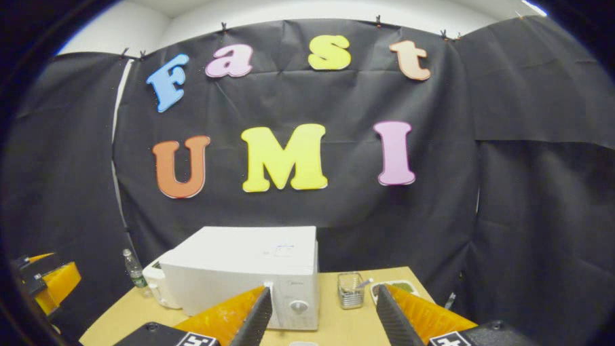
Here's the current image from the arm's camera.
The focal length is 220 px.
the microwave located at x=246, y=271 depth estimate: 42.2 cm
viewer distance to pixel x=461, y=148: 80.0 cm
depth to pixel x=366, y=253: 87.0 cm
